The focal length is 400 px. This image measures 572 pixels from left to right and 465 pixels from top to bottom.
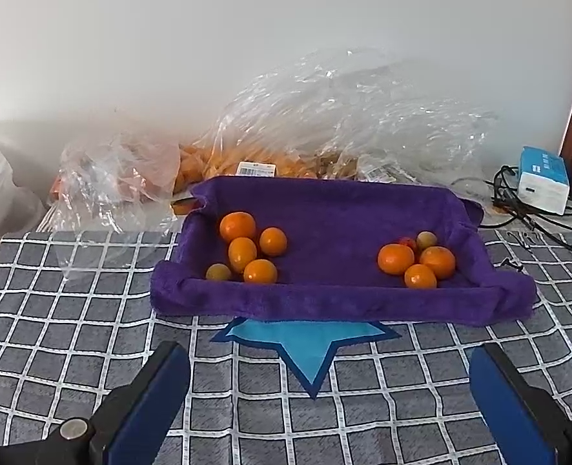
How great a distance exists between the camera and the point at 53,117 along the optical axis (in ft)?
1.945

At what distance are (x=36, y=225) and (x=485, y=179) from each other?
0.788 metres

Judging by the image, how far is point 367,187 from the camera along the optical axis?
1.724 ft

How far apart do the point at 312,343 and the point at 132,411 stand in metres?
0.293

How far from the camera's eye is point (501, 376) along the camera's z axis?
0.088 meters

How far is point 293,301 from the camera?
1.211ft

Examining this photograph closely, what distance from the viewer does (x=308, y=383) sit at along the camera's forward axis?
0.321m

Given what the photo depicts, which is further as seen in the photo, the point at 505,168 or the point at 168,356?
the point at 505,168

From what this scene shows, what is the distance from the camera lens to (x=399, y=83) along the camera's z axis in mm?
584

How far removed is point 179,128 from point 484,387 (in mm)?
616

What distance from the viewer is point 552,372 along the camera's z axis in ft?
1.024

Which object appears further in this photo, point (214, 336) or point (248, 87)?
point (248, 87)

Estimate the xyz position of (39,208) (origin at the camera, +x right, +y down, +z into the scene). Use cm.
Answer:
(-44.5, -4.4, 61.5)

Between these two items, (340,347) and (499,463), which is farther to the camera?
(340,347)

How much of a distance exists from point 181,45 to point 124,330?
0.424 m

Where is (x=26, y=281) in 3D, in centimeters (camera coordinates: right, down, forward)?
(-31.5, 5.7, 40.2)

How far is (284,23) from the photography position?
21.36 inches

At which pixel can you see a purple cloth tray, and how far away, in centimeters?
(336, 294), 36.5 centimeters
